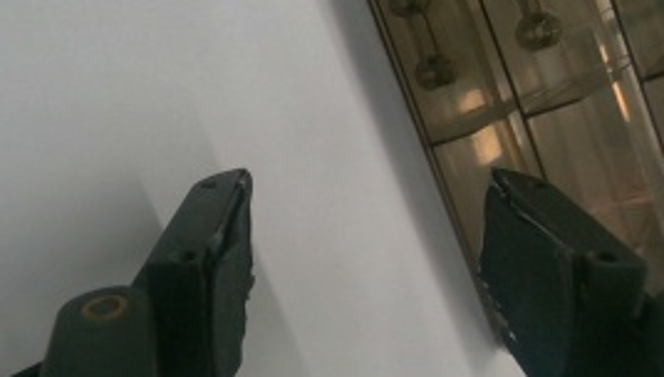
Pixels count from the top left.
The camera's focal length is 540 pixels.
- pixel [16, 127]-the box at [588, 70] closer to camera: Pixel [16, 127].
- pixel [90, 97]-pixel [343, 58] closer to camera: Pixel [90, 97].
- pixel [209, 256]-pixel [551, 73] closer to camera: Pixel [209, 256].
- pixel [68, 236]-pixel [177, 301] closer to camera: Pixel [177, 301].
